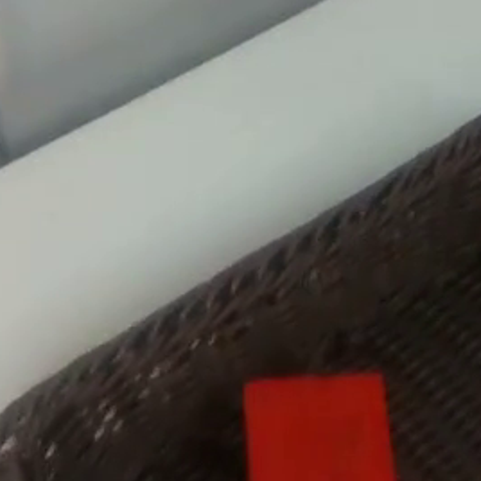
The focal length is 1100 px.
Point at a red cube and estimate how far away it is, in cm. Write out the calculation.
Position in the image: (323, 480)
Opposite edges: (247, 467), (392, 457)
Size in pixels = √((392 − 247)² + (467 − 457)²) = 145 px
Real size ≈ 4.9 cm
Distance = focal length × real size / size in pixels = 1100 × 4.9 / 145 = 37.2 cm
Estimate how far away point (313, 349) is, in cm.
43.3
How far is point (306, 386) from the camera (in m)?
0.380
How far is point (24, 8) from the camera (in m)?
0.443
